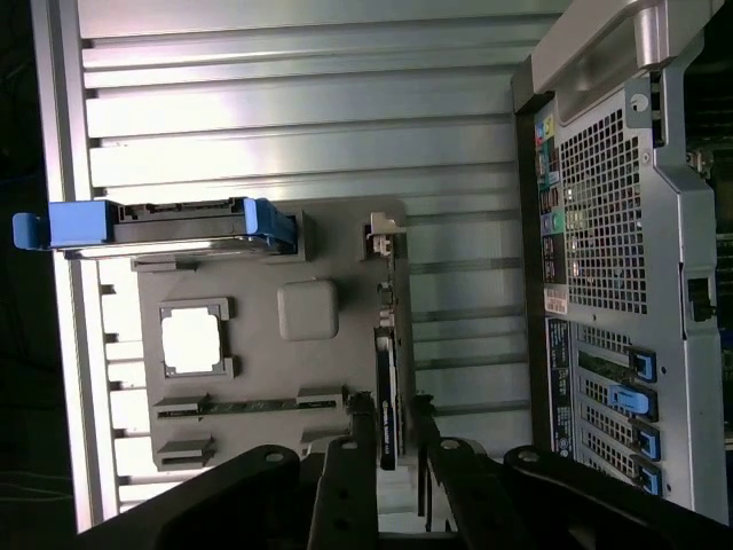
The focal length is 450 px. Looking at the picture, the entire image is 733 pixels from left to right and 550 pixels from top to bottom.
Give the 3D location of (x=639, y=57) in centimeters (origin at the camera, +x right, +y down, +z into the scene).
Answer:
(13.2, -10.7, 21.4)

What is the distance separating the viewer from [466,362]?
0.373 metres

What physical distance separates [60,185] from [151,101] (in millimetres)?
101

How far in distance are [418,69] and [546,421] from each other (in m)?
0.302

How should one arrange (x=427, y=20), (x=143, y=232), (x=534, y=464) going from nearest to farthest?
1. (x=534, y=464)
2. (x=143, y=232)
3. (x=427, y=20)

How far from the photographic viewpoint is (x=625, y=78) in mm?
232

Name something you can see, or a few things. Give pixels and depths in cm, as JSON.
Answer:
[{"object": "shiny bare-metal end bracket", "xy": [385, 229], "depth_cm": 24.4}, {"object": "thin circuit-board gpu", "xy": [387, 395], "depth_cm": 29.2}]

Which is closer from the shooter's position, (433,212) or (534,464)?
(534,464)

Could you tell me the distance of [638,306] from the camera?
24.1cm

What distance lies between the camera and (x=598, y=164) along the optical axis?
0.872 ft

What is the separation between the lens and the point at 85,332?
36.8 centimetres

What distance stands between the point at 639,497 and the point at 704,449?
16.4 centimetres

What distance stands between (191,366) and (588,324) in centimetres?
28.8

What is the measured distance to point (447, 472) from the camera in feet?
0.311

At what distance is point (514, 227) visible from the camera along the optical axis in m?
0.369

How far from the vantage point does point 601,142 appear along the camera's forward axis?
26.3 cm

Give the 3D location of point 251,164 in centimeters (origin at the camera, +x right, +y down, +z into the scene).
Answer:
(-9.3, -9.5, 36.6)
